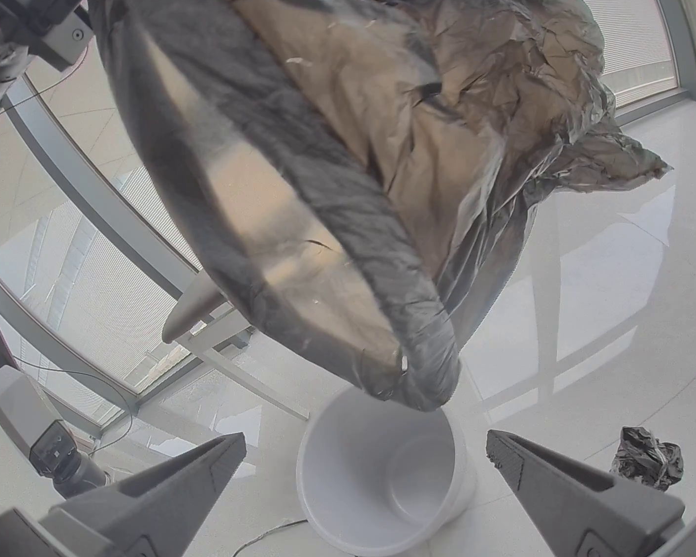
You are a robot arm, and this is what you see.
Measure the straight-line distance from the point at (342,539) to the point at (561,332). Measure in millimetres. A rough figure will do.
536 mm
does the point at (561,332) sit closer to the lens than the point at (342,539) does
Yes or no?
no
I wonder if the point at (336,477) is further away from the camera than the point at (470,428). Yes or no?
no
Between the point at (572,389) and the point at (336,477), what's the distance in millimetres? A rough figure will do.
439 mm
In this picture, how far from the camera is the point at (523,420) in millimetres? A rough figure will do.
348 mm
